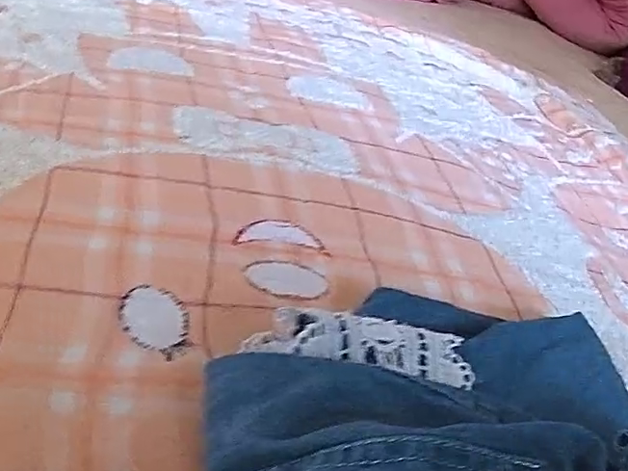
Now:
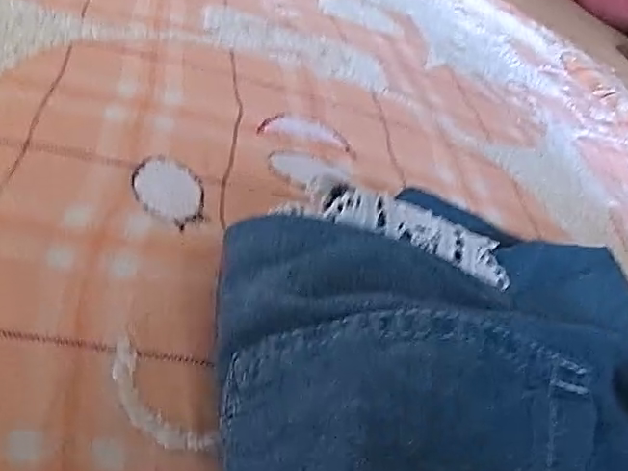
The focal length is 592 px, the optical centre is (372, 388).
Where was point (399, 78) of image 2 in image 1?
[370, 159]
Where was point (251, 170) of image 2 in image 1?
[230, 287]
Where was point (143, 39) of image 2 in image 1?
[118, 155]
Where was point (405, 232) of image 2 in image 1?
[368, 349]
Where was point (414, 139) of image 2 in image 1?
[387, 225]
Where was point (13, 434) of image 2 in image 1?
out of view
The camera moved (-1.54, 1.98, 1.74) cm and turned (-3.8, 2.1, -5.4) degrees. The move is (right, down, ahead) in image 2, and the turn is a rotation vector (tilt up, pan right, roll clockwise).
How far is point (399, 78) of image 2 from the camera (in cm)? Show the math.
Same point in image 1: (370, 159)
Lens distortion: too large to triangulate
Depth ≈ 30.9 cm
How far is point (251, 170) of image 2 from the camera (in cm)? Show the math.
Same point in image 1: (230, 287)
Lens distortion: too large to triangulate
Depth ≈ 20.5 cm
